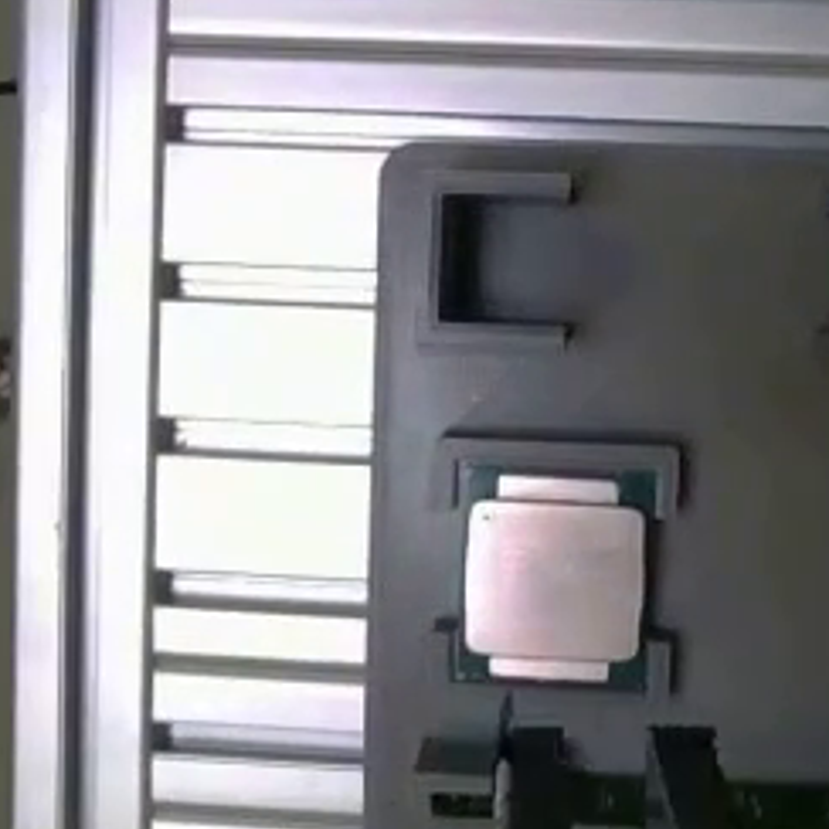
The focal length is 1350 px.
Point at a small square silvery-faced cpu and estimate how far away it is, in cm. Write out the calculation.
Pixel: (555, 545)
Edge pixels: (551, 681), (558, 480)
Size in the image = sqrt((558 - 551)**2 + (681 - 480)**2) = 201 px
True size ~ 4.9 cm
Distance from the camera = focal length * true size / size in the image = 1350 * 4.9 / 201 = 32.9 cm
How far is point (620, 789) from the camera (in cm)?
32.9
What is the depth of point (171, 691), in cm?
34.9
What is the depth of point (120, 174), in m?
0.340
